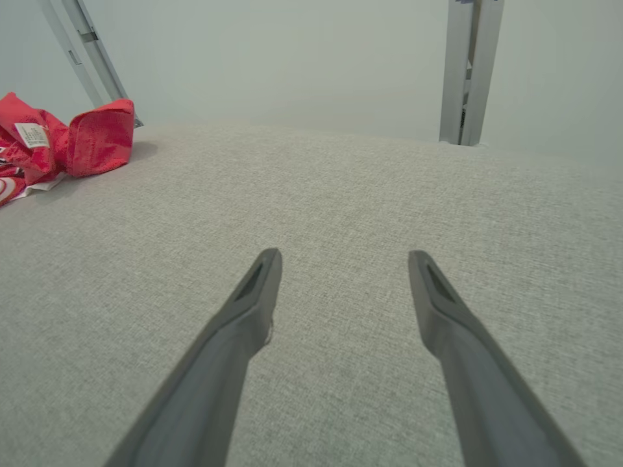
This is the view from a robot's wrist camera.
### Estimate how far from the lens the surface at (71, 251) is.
27.5 cm

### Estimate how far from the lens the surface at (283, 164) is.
32.7 cm

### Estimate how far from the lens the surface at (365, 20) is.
55.2 cm

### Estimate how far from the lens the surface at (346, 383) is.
14.7 cm

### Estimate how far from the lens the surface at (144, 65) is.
92.1 cm

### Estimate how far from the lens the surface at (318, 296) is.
18.6 cm

